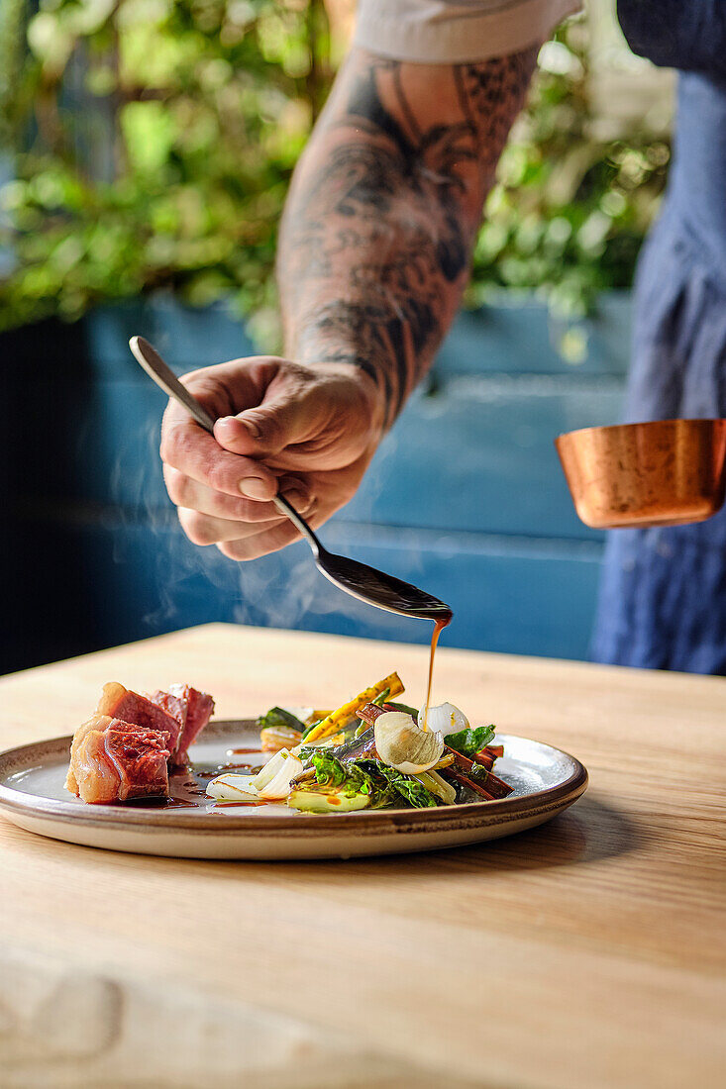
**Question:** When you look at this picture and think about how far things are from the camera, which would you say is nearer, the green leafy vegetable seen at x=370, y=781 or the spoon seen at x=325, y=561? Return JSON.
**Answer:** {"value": "green leafy vegetable"}

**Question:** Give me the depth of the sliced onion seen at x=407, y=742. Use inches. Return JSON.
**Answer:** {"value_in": 28.6}

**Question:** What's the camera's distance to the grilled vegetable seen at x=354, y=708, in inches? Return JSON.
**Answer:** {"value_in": 31.0}

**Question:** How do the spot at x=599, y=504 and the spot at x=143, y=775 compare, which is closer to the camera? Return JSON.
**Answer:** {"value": "spot at x=143, y=775"}

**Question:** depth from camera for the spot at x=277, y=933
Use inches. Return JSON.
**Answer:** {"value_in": 24.3}

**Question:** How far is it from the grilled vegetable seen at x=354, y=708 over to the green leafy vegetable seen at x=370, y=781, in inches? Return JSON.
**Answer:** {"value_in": 3.1}

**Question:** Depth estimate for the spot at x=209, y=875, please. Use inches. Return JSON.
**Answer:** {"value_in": 26.3}

